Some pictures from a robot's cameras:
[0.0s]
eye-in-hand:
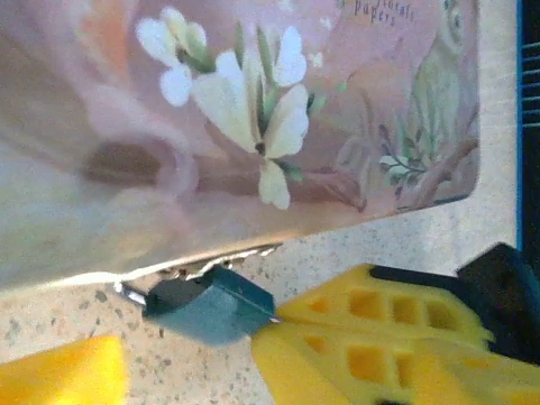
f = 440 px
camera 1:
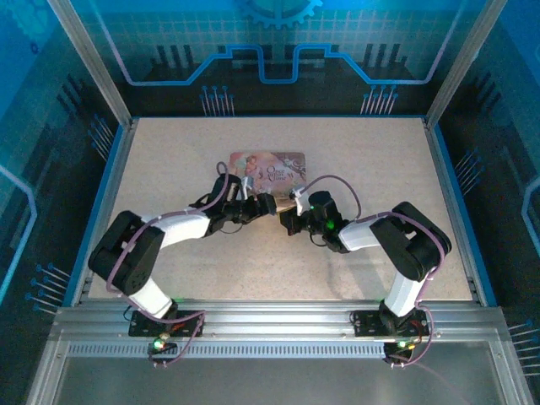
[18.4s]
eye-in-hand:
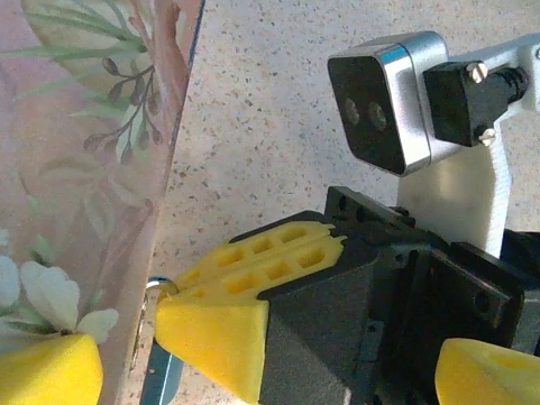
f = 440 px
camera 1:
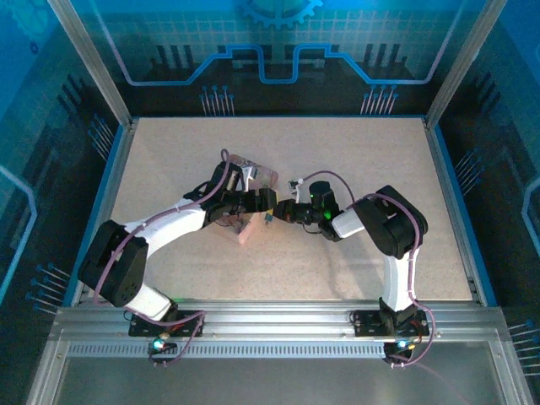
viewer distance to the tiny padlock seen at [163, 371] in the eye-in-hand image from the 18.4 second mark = 14.5 centimeters.
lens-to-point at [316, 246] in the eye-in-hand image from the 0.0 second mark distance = 23.2 centimeters.
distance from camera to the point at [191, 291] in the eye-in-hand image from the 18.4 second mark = 13.9 centimeters.
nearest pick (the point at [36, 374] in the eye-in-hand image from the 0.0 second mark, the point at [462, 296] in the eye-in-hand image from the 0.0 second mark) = The point at [36, 374] in the eye-in-hand image from the 0.0 second mark.
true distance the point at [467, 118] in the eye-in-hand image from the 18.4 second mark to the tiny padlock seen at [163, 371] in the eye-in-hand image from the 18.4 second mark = 12.3 centimeters.
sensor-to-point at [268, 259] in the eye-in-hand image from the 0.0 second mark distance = 20.3 centimeters.
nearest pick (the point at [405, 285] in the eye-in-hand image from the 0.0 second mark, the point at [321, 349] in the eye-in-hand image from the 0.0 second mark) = The point at [321, 349] in the eye-in-hand image from the 0.0 second mark.
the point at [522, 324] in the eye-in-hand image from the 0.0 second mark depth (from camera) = 14.2 centimeters.
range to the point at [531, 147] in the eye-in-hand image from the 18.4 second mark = 45.7 centimeters.
